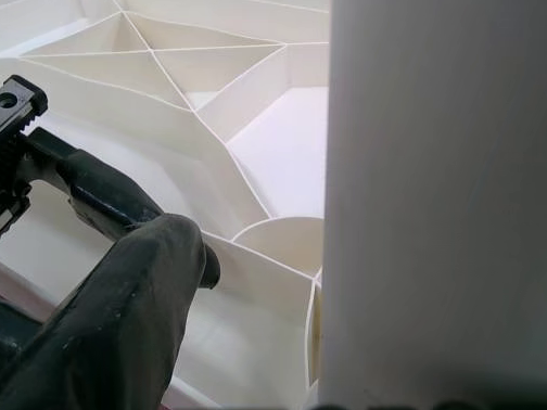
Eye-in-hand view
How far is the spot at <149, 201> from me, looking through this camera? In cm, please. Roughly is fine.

About 16 cm from the camera.

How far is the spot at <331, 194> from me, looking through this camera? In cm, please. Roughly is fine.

About 7 cm from the camera.

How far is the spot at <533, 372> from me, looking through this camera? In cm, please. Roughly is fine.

About 7 cm from the camera.

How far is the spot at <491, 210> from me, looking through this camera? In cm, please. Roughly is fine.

About 6 cm from the camera.

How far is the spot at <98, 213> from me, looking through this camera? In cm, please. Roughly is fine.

About 15 cm from the camera.

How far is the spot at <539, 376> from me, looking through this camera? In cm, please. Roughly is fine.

About 7 cm from the camera.

